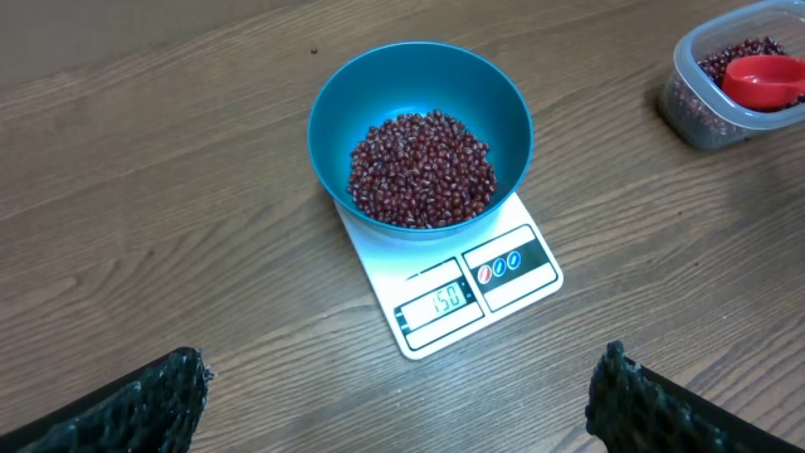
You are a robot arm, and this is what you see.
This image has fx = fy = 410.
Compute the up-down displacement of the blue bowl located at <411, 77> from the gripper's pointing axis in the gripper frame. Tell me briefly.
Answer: 0.033 meters up in the tool frame.
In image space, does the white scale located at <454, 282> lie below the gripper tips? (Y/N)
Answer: N.
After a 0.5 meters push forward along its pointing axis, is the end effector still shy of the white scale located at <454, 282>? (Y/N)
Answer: N.
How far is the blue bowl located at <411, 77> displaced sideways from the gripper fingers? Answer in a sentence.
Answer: That's 0.006 meters to the right.
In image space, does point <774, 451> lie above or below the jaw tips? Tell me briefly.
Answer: Point <774, 451> appears below the jaw tips in the 2D image.
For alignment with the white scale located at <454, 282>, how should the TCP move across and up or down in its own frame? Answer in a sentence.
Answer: Go 0.042 meters to the right and 0.120 meters down.
